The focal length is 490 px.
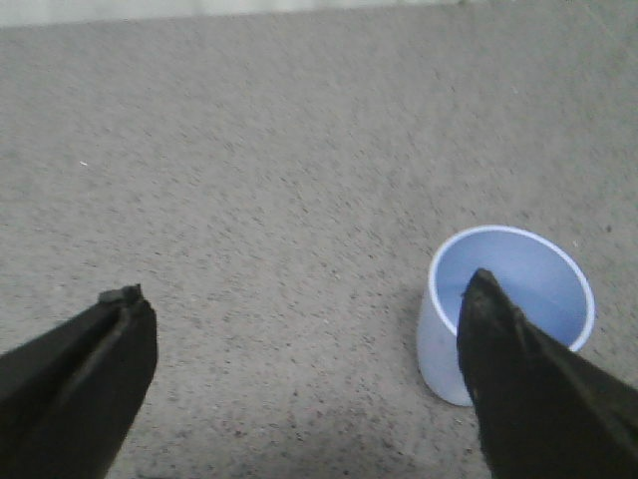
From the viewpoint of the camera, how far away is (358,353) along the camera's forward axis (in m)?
0.332

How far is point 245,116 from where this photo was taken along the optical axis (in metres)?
0.485

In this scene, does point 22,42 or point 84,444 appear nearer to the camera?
point 84,444

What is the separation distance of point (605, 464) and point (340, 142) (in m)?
0.411

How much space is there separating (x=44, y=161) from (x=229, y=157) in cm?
16.6

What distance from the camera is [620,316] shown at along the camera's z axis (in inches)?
13.72

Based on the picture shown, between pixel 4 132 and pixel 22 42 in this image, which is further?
pixel 22 42

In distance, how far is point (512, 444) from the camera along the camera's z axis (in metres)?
0.085

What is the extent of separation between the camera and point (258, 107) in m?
0.494

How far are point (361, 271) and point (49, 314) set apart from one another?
226 millimetres

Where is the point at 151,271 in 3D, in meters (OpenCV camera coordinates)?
(-0.128, 0.041, 0.371)

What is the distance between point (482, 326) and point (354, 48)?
510mm

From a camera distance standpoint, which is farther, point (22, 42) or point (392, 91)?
point (22, 42)

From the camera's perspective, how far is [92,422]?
0.260 ft

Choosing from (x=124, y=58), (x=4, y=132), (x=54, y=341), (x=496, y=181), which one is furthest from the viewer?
(x=124, y=58)

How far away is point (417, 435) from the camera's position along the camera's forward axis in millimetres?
300

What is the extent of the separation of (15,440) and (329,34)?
0.573 metres

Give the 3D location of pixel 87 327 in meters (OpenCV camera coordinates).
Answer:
(-0.038, 0.018, 0.080)

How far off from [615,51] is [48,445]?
653mm

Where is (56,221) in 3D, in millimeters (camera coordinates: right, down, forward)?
(-215, 3, 401)

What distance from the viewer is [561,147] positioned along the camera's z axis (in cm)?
45.8

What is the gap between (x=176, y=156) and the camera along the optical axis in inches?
17.67

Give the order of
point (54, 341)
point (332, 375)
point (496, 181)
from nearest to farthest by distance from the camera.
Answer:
point (54, 341), point (332, 375), point (496, 181)
